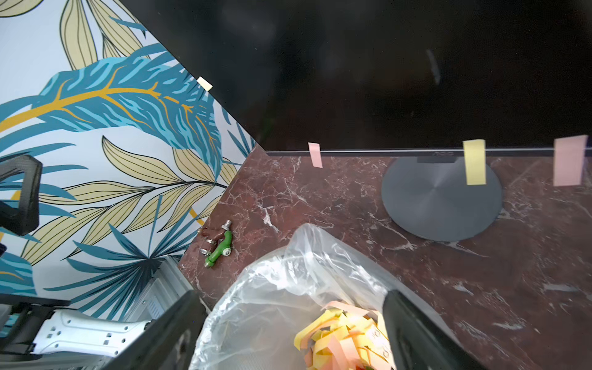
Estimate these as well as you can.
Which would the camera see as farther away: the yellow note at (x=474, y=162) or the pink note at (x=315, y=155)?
The pink note is the farther one.
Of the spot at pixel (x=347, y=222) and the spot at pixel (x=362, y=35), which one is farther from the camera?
The spot at pixel (x=347, y=222) sits farther back.
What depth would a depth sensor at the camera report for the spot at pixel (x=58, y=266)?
Depth: 500mm.
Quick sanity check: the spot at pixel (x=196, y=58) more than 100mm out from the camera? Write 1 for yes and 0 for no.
1
